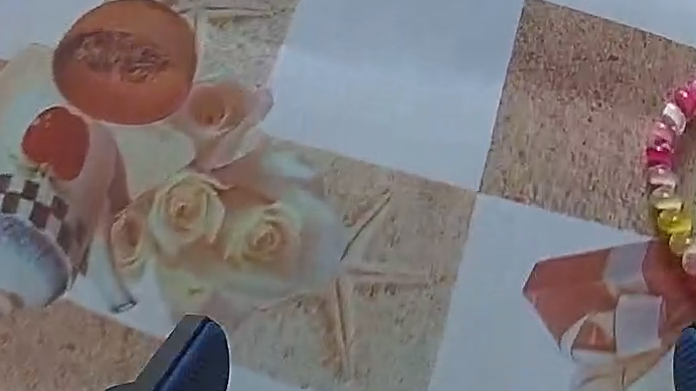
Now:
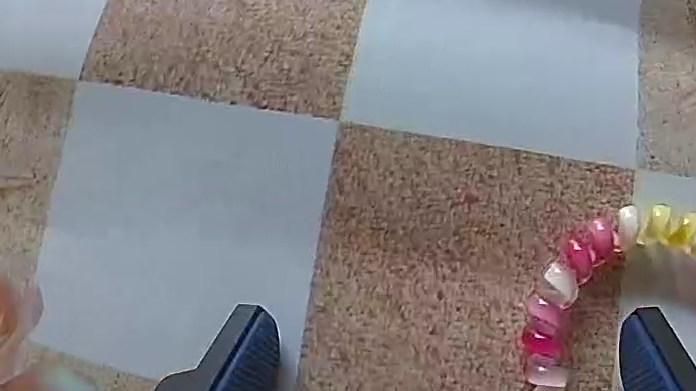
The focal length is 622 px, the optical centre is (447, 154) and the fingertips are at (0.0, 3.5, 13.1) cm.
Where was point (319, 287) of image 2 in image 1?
[505, 104]
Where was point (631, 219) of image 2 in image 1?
out of view
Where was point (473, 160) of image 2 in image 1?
[615, 33]
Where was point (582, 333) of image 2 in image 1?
[684, 160]
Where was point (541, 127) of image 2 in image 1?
[660, 19]
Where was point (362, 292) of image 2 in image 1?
[536, 111]
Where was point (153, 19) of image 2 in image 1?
out of view
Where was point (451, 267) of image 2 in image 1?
[597, 102]
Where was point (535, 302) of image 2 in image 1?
[657, 127]
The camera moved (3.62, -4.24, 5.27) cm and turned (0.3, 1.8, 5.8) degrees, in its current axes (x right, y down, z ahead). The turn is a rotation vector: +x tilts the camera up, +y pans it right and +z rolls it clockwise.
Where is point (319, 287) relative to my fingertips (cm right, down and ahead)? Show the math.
In image 1: (505, 104)
Lens distortion: small
Without the rotation = (505, 104) rotated by (-0.3, -1.8, -5.8) degrees = (480, 103)
Disparity in y = 103 - 287 = -184 px
Pixels from centre = 103 - 154 = -51 px
Depth = (focal length · move down - pixels from centre · move ahead) / disparity = (622 · (-4.24) - (-51) · 5.27) / (-184) = (-2637.28 - (-268.77)) / (-184) = -2368.51 / (-184) = 12.9 cm
Right of the camera ≈ -2.8 cm
Down from the camera ≈ 2.9 cm
From the fingertips = (right, down, depth) - fingertips = (-2.8, 2.9, 12.9) - (0.0, 3.5, 13.1) = (-2.8, -0.6, -0.2) cm
Between the fingers? maybe
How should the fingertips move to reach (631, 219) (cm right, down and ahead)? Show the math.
In image 1: out of view, so can't triangulate
Depth ≈ 12.6 cm
Right of the camera = (x - centre x) · depth / focal length = (631 - 447) · 12.6 / 622 = 3.7 cm
Down from the camera = (y - centre y) · depth / focal length = (219 - 154) · 12.6 / 622 = 1.3 cm
From the fingertips = (right, down, depth) - fingertips = (3.7, 1.3, 12.6) - (0.0, 3.5, 13.1) = (3.7, -2.2, -0.5) cm
Between the fingers? no
